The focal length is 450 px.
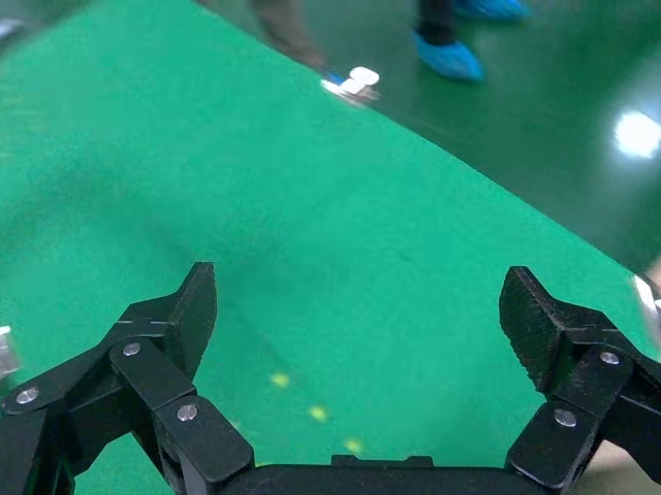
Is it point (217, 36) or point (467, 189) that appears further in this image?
point (217, 36)

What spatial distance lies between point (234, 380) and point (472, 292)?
27.8 centimetres

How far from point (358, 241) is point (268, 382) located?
192 millimetres

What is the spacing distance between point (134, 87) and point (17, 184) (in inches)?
9.59

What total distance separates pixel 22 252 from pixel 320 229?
441mm

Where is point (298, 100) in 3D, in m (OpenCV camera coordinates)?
(-0.047, -0.219, 0.673)

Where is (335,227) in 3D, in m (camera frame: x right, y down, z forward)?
(0.006, -0.025, 0.559)

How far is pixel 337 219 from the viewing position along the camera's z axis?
564 millimetres

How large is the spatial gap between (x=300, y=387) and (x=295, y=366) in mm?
23

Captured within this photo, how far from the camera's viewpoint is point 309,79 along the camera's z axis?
2.258 feet

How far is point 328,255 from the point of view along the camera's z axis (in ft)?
1.78

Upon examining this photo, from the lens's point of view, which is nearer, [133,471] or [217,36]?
[133,471]

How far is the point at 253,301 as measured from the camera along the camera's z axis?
1.772 ft

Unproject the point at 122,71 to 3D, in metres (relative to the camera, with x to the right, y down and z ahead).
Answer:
(-0.363, -0.307, 0.786)

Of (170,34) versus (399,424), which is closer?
(399,424)

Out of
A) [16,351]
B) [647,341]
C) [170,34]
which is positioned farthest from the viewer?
[170,34]

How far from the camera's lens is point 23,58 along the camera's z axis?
0.88 meters

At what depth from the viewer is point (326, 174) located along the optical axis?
1.965 ft

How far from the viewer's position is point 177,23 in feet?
2.69

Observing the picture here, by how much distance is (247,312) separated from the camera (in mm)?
535

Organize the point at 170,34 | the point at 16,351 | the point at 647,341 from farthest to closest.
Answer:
the point at 170,34, the point at 16,351, the point at 647,341

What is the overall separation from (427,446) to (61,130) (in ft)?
2.42

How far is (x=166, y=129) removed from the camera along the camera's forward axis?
0.70 metres
